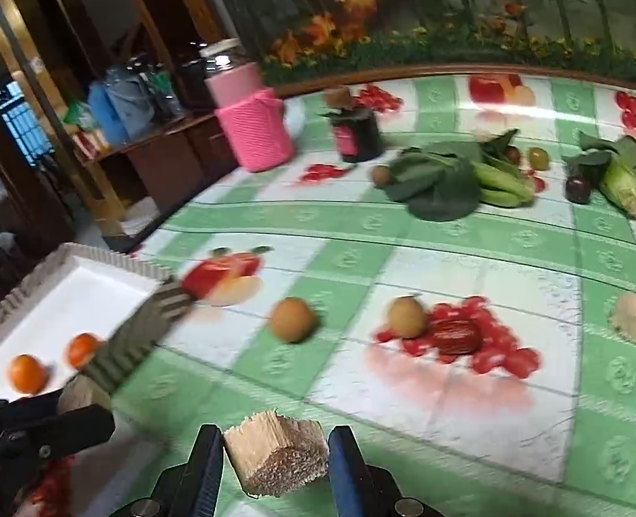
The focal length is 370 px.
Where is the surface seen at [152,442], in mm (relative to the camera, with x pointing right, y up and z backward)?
(-95, -104, -181)

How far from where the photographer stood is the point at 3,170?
255.8cm

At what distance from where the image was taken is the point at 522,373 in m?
0.165

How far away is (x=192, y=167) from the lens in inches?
58.05

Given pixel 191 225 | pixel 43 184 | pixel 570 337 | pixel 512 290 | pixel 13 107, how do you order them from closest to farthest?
pixel 570 337 → pixel 512 290 → pixel 191 225 → pixel 43 184 → pixel 13 107

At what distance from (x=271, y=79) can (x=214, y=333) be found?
52.24 inches

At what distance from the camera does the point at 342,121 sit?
0.416m

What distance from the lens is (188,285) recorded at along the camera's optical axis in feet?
1.027

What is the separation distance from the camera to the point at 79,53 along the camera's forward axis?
161.9 centimetres

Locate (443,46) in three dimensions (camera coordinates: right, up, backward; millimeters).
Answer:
(423, 714, -1045)

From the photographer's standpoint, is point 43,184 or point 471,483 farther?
point 43,184

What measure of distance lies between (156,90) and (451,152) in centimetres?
153.1

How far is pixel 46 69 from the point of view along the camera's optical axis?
4.782 ft

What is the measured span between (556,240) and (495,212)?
0.058m

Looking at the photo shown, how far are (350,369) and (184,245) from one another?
0.253 meters

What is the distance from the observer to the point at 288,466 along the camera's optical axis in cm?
10.1

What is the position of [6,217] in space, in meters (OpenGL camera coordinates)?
(-3.150, 0.646, -2.916)

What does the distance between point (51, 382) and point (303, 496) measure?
240 millimetres

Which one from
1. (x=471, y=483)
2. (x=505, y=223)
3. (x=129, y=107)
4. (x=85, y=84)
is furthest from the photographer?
(x=85, y=84)

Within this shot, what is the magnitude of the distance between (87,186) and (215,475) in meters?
2.406

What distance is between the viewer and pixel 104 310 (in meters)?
0.304

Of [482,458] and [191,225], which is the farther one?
[191,225]

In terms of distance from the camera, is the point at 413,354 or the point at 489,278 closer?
the point at 413,354
